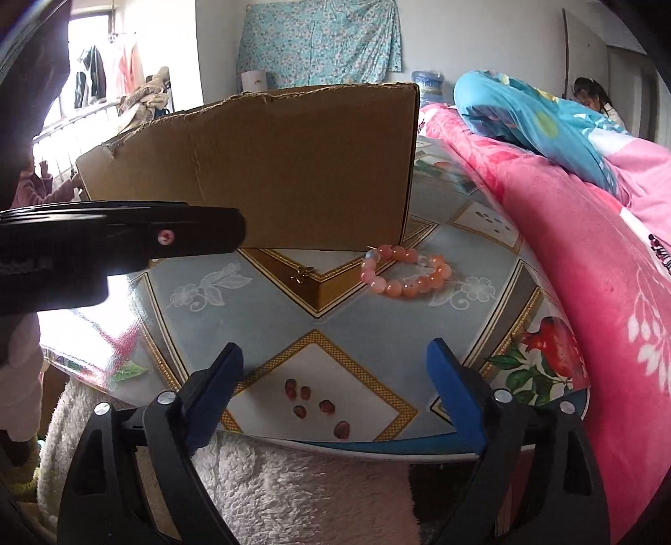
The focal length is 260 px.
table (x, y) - [260, 318]
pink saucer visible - no
